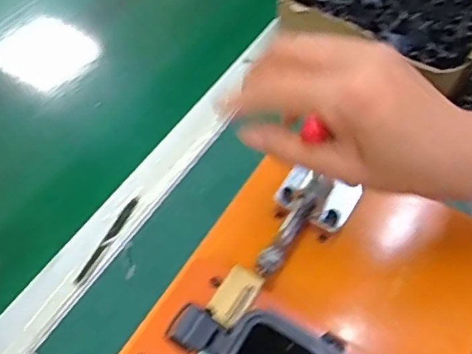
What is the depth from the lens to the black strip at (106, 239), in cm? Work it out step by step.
Edges: (137, 196), (77, 285)
Real span across the view ≈ 9.1 cm
Span in pixels = √((137 − 77)² + (285 − 196)²) = 107 px
Focal length ≈ 530 px
Depth = focal length × real span ÷ span in pixels = 530 × 9.1 ÷ 107 = 45.1 cm
